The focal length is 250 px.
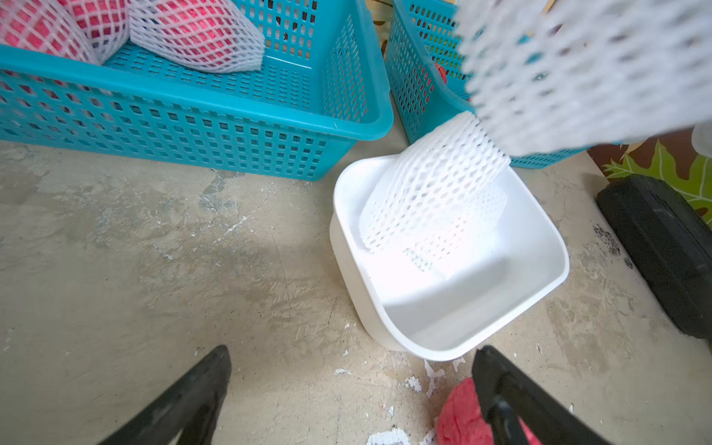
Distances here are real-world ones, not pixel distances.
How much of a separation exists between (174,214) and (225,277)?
0.07 metres

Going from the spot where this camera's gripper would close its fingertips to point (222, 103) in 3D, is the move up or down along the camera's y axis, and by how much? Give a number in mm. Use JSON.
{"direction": "up", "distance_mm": 116}

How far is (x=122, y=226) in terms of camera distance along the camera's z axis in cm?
19.8

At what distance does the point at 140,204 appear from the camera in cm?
21.0

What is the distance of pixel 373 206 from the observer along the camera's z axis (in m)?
0.23

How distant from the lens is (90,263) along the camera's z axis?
180 millimetres

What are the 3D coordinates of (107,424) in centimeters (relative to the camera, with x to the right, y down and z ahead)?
(-14.6, 11.4, 14.7)

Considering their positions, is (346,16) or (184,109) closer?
(184,109)

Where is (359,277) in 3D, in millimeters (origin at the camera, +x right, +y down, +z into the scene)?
(3, 40, 183)

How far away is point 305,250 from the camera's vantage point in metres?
0.24

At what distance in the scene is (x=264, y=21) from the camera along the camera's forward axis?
0.32 meters

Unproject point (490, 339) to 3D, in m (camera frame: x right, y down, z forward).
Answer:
(0.142, 0.118, 0.260)

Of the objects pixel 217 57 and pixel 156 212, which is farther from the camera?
pixel 217 57

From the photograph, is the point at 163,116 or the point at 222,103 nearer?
the point at 222,103

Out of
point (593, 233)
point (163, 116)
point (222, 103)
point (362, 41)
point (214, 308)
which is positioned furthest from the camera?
point (593, 233)

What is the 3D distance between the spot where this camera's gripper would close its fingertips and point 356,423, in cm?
13.2

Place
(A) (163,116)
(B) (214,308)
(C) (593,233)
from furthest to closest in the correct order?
(C) (593,233)
(B) (214,308)
(A) (163,116)

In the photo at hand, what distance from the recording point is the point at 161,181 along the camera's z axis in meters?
0.22

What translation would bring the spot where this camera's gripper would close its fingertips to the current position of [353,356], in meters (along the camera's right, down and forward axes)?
(-0.001, 0.057, 0.114)

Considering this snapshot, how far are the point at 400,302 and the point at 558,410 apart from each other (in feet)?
0.60

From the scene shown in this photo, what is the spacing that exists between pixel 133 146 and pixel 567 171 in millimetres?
680

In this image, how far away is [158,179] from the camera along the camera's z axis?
0.737 ft

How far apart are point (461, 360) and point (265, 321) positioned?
0.606ft

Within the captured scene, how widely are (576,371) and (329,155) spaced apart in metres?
0.35

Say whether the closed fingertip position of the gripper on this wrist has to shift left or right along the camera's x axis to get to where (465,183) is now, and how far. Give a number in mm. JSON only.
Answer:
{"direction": "right", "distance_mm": 88}

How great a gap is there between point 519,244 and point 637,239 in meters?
0.29

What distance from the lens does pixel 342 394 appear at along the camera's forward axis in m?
0.19
